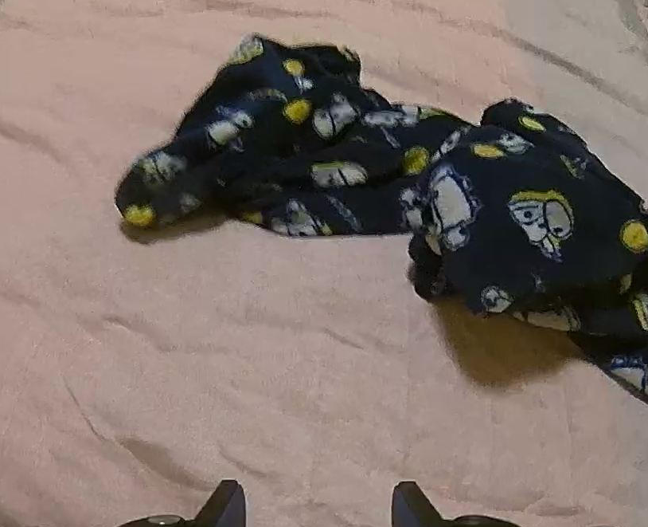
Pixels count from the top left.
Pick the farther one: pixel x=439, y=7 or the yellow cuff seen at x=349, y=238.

can't see any yellow cuff

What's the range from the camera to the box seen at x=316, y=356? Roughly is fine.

no box in view

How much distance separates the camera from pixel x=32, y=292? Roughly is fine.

about 54 centimeters

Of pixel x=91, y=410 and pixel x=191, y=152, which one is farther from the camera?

pixel x=191, y=152

